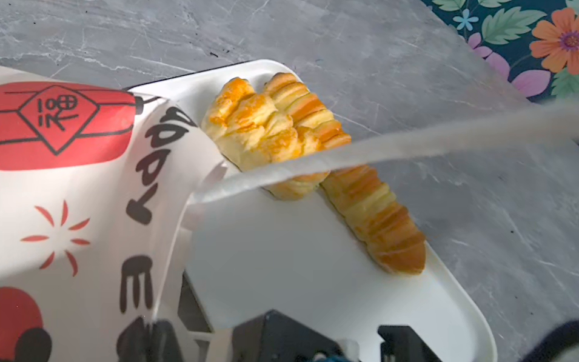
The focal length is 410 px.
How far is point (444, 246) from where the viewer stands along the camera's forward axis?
460 millimetres

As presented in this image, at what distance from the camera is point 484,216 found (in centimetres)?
51.6

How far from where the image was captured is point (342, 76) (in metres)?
0.53

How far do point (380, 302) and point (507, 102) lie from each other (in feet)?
1.38

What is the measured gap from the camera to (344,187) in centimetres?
39.6

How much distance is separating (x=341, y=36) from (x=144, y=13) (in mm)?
277

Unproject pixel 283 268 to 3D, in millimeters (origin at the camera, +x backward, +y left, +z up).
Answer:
(-346, 9, -63)

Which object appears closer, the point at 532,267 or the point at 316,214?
the point at 316,214

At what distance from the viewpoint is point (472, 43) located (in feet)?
2.60

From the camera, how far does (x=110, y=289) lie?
12.4 cm

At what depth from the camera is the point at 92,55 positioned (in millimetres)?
347

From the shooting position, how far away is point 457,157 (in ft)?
1.79

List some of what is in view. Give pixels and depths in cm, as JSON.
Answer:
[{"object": "flat white tray", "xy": [321, 268], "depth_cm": 36.6}]

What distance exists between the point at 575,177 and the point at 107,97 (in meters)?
0.63

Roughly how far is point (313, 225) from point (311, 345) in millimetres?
219

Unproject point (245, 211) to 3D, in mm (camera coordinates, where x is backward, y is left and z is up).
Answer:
(-352, 39, -24)

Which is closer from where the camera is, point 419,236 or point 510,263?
point 419,236

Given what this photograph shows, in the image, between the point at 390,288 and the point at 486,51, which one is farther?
the point at 486,51
